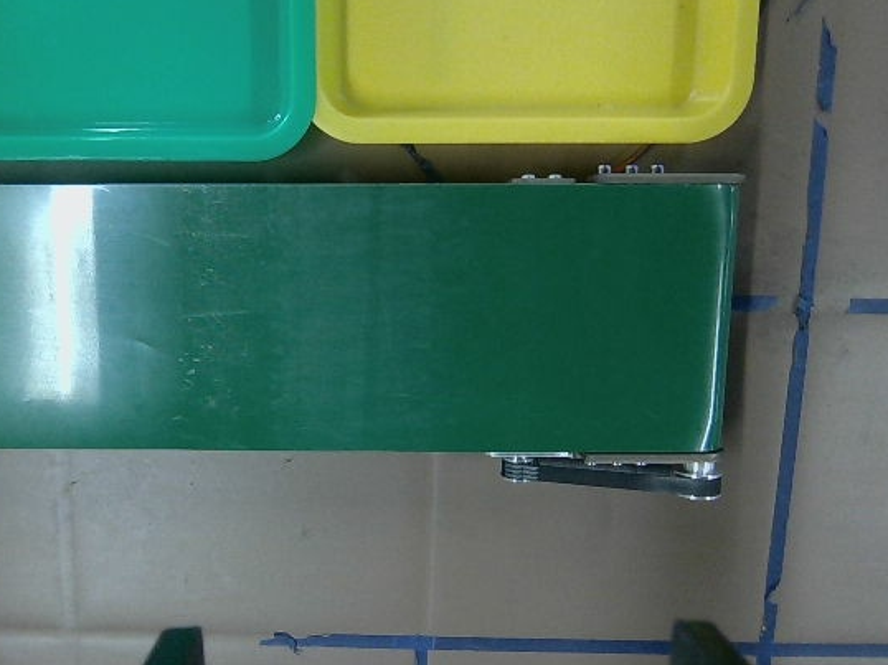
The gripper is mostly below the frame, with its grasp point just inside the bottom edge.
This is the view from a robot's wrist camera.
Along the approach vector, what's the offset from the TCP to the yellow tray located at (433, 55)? The approach-axis offset between the TCP and the yellow tray located at (433, 55) is 12.8in.
